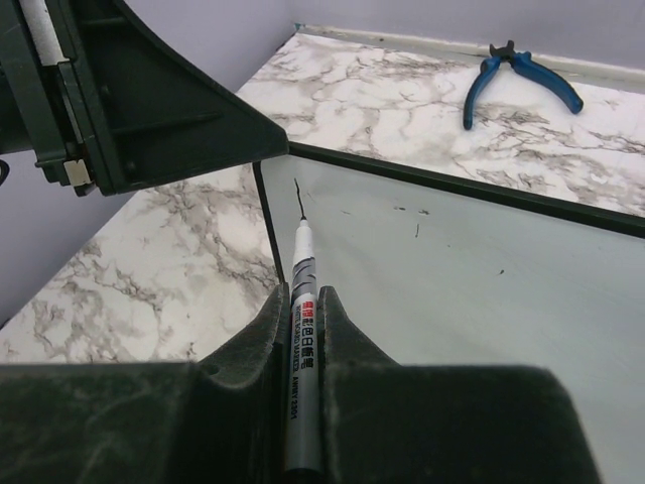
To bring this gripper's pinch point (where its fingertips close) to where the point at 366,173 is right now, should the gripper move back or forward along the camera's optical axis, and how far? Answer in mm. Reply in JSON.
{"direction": "forward", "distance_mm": 40}

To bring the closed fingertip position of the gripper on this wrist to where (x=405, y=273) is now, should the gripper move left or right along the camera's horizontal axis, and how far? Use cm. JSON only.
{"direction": "right", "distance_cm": 4.9}

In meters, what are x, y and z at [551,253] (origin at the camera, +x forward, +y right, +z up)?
(0.162, 0.093, -0.004)

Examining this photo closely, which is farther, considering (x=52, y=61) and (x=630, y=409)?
(x=630, y=409)

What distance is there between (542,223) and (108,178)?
0.171m

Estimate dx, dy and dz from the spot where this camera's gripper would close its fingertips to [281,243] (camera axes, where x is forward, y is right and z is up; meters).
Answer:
(0.106, -0.022, 0.020)

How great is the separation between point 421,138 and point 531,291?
1.066 feet

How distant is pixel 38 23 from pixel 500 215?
0.608ft

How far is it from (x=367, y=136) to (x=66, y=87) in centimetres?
39.1

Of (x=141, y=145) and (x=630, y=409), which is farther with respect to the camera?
(x=630, y=409)

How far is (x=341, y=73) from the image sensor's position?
1.888 feet

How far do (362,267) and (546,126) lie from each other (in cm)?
32.9

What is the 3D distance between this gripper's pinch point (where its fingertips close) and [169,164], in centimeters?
8.3

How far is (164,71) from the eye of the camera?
6.23 inches

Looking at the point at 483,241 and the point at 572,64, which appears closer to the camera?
the point at 483,241

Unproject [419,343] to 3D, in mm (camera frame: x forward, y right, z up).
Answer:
(244, 58, -61)

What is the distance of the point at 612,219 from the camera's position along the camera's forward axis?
0.453 feet

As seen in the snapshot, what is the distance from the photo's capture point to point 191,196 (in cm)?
52.0

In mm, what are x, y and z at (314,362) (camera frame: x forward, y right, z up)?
(100, -3, -30)

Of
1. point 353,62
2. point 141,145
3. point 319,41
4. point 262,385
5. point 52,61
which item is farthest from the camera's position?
point 319,41

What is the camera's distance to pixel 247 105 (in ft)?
0.589

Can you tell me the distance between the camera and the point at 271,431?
3.14 inches

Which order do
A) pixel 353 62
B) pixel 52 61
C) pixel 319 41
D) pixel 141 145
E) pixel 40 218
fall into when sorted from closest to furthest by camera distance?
1. pixel 52 61
2. pixel 141 145
3. pixel 40 218
4. pixel 353 62
5. pixel 319 41

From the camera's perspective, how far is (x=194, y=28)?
22.60 inches

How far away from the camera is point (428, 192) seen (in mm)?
177

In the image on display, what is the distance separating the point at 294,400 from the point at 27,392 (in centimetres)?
6.4

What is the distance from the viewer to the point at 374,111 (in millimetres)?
513
